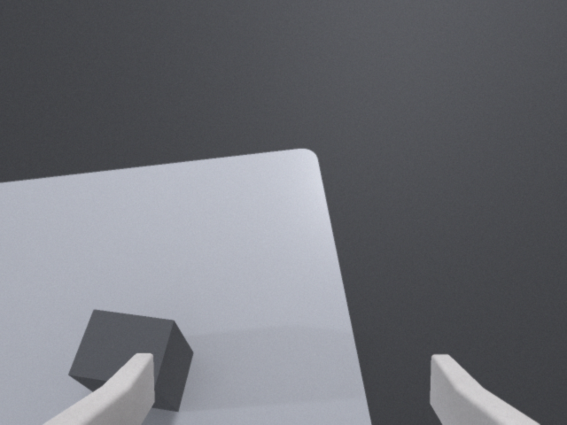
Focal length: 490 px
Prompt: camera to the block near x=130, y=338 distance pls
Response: ~271 millimetres

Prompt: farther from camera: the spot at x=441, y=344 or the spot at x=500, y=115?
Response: the spot at x=500, y=115

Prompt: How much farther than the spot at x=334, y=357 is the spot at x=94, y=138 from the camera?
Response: ~117 millimetres

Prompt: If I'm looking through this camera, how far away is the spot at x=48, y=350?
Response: ~329 millimetres

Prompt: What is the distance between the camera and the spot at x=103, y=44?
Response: ~509 millimetres

